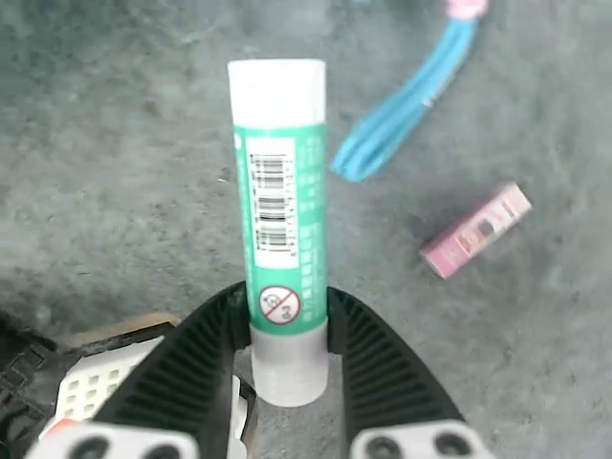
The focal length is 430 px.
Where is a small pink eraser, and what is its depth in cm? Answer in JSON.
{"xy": [479, 229], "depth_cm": 22.6}
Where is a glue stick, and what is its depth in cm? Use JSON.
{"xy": [277, 95], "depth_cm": 8.6}
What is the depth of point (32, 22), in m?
0.19
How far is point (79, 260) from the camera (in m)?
0.22
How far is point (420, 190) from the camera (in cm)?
23.3
